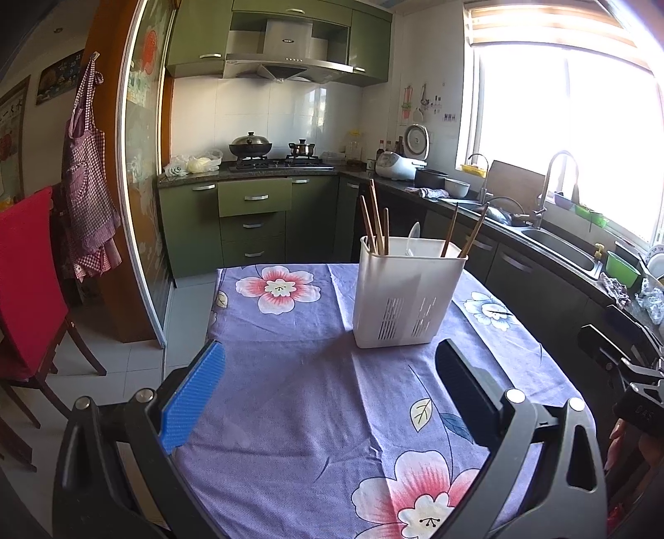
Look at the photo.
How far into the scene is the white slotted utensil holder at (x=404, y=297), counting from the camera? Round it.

~1 ft

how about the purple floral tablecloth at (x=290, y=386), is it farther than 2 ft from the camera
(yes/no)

no

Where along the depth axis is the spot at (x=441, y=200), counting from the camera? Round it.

~3 ft

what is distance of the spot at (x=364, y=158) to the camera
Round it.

~7 ft

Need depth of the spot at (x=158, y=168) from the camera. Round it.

~4 ft

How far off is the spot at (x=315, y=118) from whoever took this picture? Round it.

~7 ft

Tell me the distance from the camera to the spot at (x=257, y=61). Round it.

~4 ft

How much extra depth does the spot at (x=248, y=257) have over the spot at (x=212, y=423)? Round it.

~5 ft

